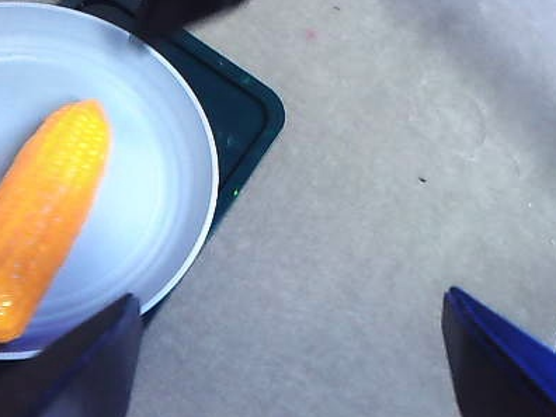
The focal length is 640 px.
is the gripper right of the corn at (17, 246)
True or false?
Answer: True
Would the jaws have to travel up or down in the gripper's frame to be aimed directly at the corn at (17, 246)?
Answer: Down
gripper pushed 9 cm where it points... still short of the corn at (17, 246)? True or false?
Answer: True
